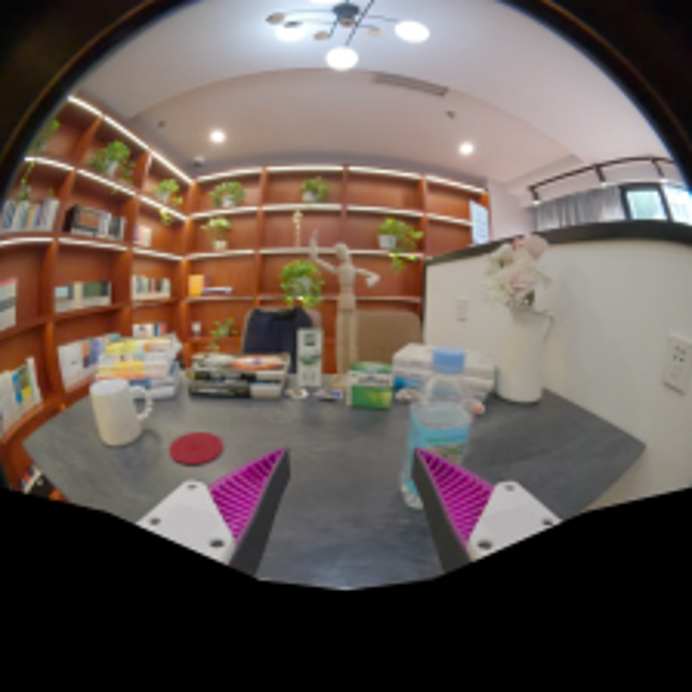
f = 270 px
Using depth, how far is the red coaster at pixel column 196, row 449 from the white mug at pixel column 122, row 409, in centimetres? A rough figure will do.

About 14 cm, straight-line.

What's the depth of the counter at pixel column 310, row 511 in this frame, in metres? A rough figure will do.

0.24 m or so.

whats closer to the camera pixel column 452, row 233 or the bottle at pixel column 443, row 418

The bottle at pixel column 443, row 418 is nearer.

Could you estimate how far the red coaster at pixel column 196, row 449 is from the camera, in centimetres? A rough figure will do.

Close to 32 cm.

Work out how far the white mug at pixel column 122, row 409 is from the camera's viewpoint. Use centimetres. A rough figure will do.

Close to 29 cm.

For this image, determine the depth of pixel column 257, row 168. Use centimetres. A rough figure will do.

Somewhere near 211 cm.

